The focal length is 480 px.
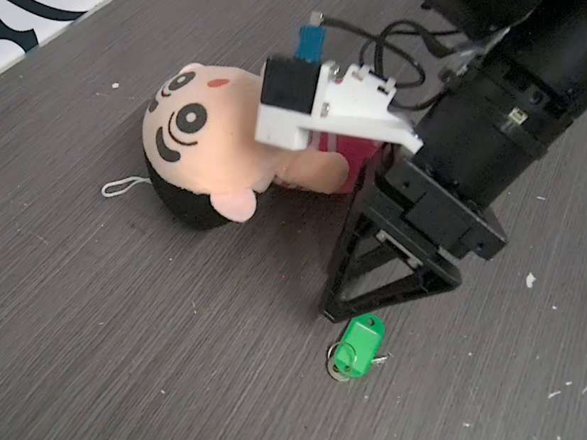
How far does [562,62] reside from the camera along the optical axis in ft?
0.80

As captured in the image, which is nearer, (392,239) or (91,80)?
(392,239)

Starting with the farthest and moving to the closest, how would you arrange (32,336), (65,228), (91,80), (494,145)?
1. (91,80)
2. (65,228)
3. (32,336)
4. (494,145)

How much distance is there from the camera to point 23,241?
0.34 metres

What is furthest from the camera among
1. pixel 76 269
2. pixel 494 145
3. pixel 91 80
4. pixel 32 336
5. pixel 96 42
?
pixel 96 42

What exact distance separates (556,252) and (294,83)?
9.69 inches

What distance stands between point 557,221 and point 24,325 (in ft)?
1.33

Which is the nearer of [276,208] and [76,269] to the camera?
[76,269]

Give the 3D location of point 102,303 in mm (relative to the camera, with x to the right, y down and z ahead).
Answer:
(-134, 54, 314)

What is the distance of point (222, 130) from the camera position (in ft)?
1.01

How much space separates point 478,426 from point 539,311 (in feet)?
0.32

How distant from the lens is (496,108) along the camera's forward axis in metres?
0.25

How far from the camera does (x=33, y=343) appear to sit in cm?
28.8

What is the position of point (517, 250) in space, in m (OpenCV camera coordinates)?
(0.163, 0.023, 0.390)

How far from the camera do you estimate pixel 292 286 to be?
1.127ft

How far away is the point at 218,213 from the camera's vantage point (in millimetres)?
328

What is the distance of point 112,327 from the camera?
0.996 feet

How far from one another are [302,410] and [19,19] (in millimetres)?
480

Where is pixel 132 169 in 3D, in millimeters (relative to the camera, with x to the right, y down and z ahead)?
(-139, -41, 395)

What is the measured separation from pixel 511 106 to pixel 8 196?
35.3 cm

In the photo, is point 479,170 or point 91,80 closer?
point 479,170

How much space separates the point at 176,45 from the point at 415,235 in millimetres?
363

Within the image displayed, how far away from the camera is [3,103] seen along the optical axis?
42.5 cm
